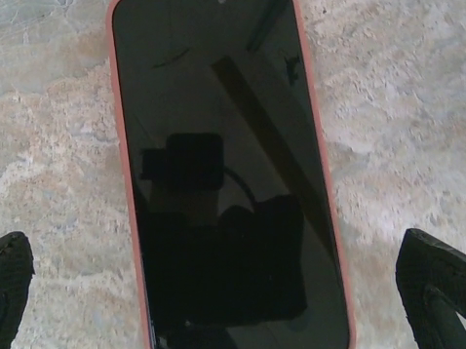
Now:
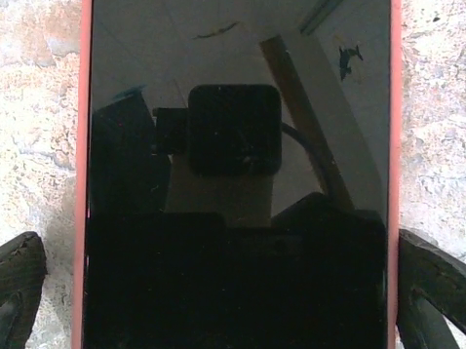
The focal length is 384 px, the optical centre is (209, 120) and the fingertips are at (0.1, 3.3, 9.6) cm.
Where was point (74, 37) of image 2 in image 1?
[98, 54]
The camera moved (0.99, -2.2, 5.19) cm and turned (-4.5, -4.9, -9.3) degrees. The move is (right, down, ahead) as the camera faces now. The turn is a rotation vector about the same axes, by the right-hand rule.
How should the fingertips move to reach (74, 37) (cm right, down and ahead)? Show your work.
Match in image 1: (98, 54)
Lens distortion: small
With the camera's turn undone = (98, 54) rotated by (4.5, 4.9, 9.3) degrees = (145, 10)
Shift in x = 145 - 74 = 71 px
Pixels from centre = 145 - 209 = -64 px
Depth = (focal length · move right - pixels from centre · move ahead) / shift = (384 · 0.99 - (-64) · 5.19) / 71 = (380.16 - (-332.16)) / 71 = 712.32 / 71 = 10.0 cm
Right of the camera = (x - centre x) · depth / focal length = (74 - 209) · 10.0 / 384 = -3.5 cm
Down from the camera = (y - centre y) · depth / focal length = (37 - 120) · 10.0 / 384 = -2.2 cm
From the fingertips = (right, down, depth) - fingertips = (-3.5, -2.2, 10.0) - (0.1, 3.3, 9.6) = (-3.6, -5.5, 0.4) cm
Between the fingers? no
